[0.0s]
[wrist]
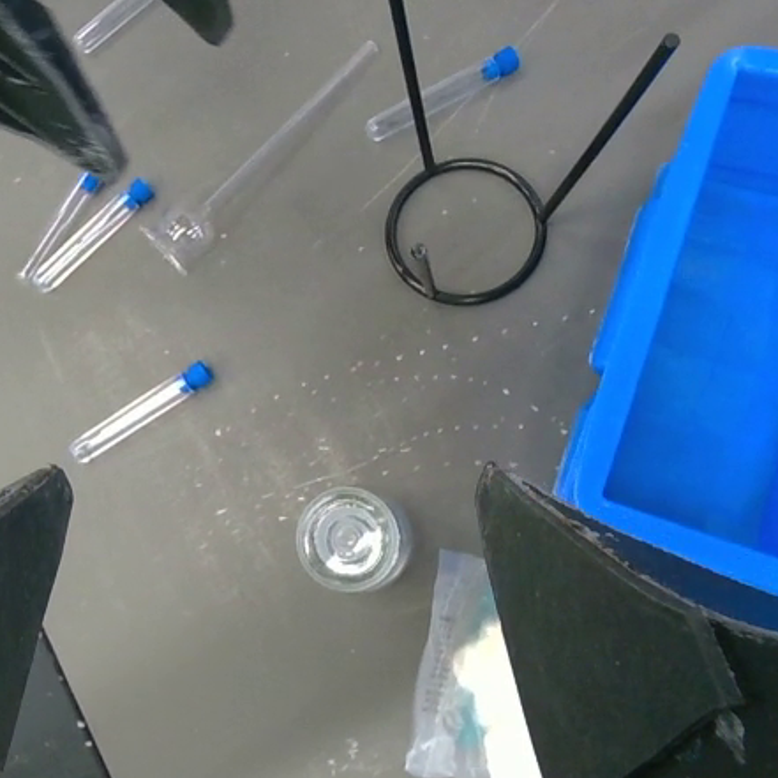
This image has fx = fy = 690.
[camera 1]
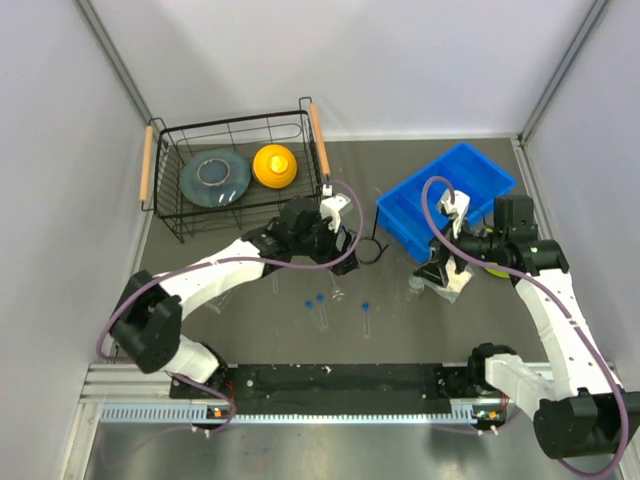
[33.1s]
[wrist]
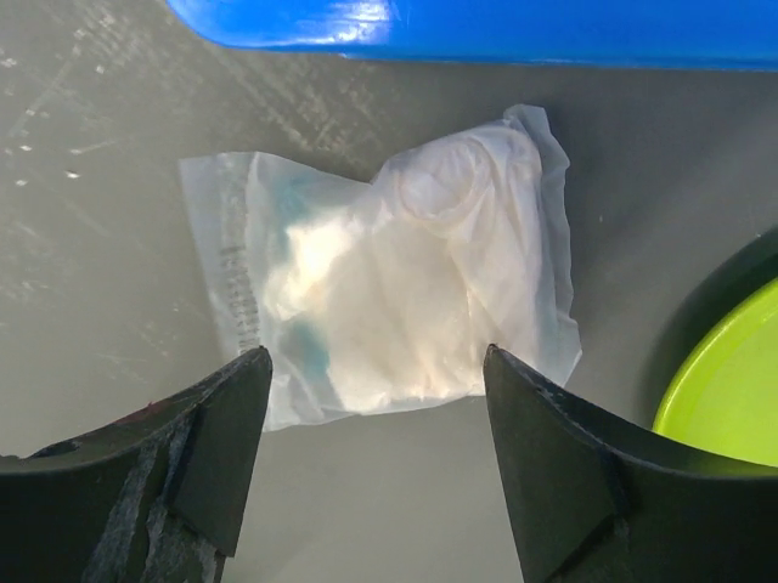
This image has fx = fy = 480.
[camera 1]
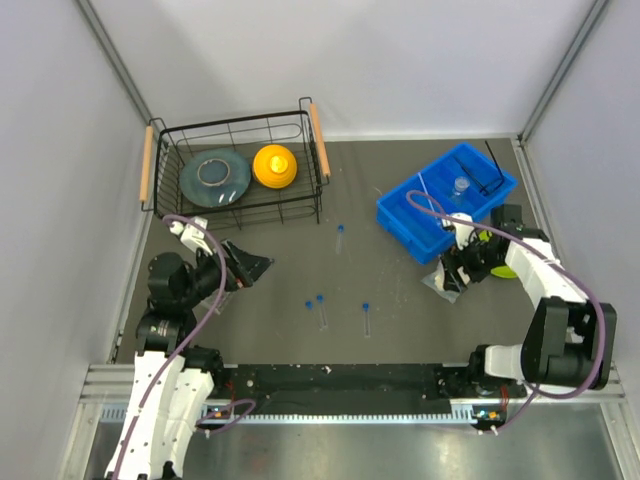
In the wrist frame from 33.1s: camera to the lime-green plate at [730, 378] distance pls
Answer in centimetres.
15.8 cm
